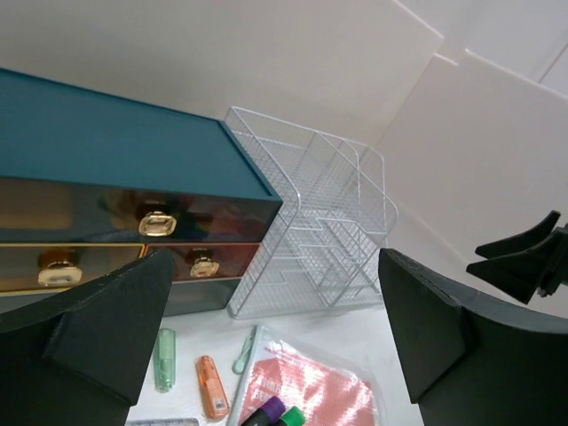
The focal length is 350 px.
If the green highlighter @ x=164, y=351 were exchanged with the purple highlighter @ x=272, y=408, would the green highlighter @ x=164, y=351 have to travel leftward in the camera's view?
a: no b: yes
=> a
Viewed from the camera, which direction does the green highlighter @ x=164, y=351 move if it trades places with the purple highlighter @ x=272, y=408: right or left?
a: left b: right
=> b
